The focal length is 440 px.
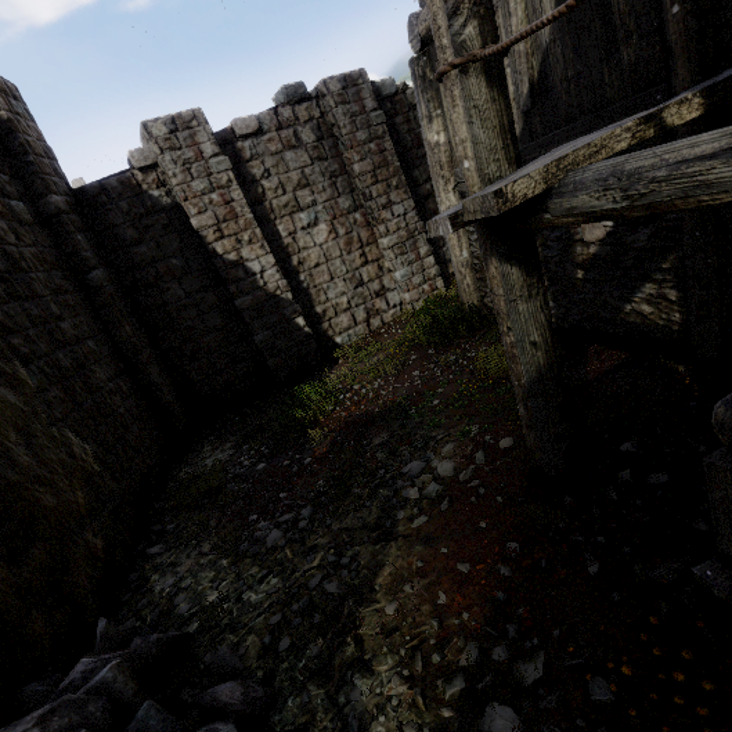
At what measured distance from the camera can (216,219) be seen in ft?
32.8

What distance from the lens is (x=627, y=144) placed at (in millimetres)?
2507

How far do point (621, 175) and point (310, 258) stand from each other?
9.98 m

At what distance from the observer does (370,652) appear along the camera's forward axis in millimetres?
3356

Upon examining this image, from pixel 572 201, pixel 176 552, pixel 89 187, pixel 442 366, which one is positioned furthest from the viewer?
pixel 89 187

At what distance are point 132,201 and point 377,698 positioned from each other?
10127 mm

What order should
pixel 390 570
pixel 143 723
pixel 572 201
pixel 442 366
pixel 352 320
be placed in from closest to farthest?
pixel 572 201, pixel 143 723, pixel 390 570, pixel 442 366, pixel 352 320

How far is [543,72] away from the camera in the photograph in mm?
5120

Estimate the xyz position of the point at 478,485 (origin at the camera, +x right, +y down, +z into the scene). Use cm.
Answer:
(115, 121, 451)

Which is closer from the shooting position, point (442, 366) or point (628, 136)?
point (628, 136)

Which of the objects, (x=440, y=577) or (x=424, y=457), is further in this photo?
(x=424, y=457)

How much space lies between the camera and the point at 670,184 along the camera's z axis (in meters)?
1.79

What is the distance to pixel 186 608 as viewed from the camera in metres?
4.65

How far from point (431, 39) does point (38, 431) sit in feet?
26.6

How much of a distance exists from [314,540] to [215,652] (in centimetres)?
132

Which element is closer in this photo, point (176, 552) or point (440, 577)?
point (440, 577)

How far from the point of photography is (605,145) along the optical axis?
2485mm

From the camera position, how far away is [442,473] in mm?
4945

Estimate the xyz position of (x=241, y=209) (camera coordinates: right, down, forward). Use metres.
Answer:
(-2.84, -3.60, 10.18)

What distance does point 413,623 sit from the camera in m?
3.41

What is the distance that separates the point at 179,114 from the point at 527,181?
374 inches

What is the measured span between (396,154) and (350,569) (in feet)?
35.0

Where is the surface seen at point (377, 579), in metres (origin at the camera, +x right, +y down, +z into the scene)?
(0.11, 1.88, 3.98)
